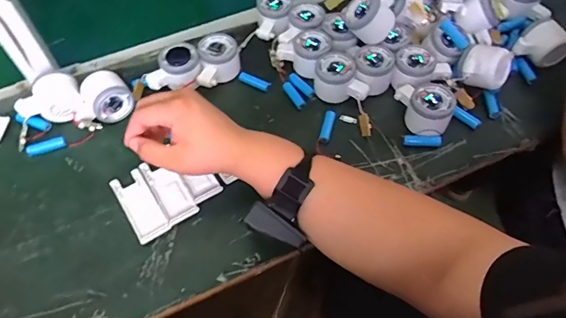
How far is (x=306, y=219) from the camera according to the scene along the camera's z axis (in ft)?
1.543

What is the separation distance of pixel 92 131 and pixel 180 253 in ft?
0.748

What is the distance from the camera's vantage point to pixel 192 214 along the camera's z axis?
520 millimetres

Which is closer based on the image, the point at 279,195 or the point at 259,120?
the point at 279,195

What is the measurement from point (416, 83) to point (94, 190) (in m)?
0.467

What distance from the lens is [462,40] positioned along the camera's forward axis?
599mm

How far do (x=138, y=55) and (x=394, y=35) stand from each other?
1.326ft

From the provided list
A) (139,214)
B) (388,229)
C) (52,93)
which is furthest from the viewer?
(52,93)

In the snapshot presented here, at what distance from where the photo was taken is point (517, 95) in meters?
0.611

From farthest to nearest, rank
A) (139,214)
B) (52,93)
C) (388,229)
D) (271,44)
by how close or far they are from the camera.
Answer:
(271,44) → (52,93) → (139,214) → (388,229)

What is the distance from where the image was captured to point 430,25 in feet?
2.104

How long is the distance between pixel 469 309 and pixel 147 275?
0.346 meters

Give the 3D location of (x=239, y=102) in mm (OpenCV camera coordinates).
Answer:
(-66, -85, 624)

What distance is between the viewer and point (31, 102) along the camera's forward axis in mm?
580

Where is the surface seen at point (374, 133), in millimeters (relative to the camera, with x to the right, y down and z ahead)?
(128, -35, 581)

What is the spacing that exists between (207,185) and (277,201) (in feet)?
0.394

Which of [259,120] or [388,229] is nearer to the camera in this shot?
[388,229]

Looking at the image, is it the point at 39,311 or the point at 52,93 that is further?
the point at 52,93

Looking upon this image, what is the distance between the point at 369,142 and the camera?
1.893ft

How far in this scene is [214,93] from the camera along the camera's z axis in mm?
621

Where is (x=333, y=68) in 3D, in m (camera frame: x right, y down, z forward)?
(0.073, -0.129, 0.596)

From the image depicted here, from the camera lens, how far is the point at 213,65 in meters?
0.614

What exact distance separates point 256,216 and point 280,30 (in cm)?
34.9
